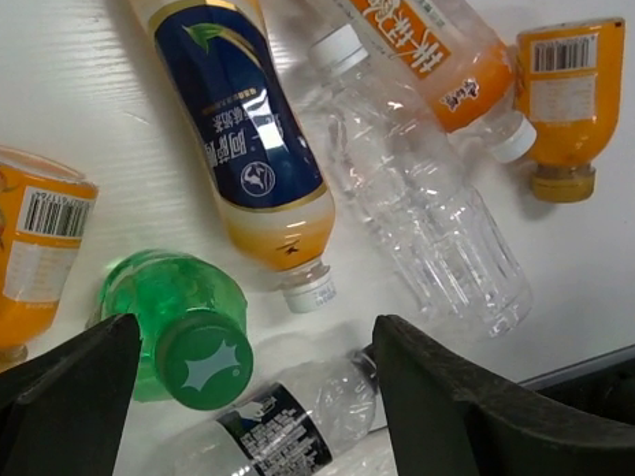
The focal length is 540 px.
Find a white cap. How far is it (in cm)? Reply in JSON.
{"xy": [338, 52], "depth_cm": 29.5}
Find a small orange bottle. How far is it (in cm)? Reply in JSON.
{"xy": [568, 88], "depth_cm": 33.3}
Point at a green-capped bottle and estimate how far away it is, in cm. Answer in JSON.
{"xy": [185, 302], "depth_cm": 24.0}
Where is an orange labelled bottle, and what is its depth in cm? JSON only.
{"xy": [13, 211], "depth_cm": 22.3}
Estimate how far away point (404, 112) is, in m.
0.314
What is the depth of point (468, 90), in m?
0.305
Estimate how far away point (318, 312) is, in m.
0.350
